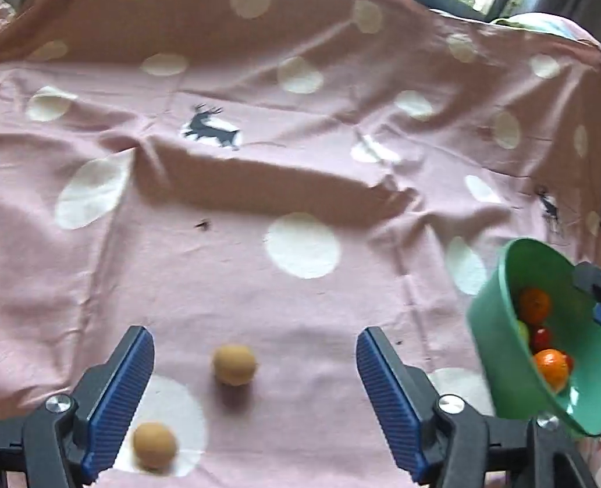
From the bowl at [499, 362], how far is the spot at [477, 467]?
8 in
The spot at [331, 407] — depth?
9 in
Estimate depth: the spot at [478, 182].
19 in
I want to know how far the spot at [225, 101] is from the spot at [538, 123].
22 in
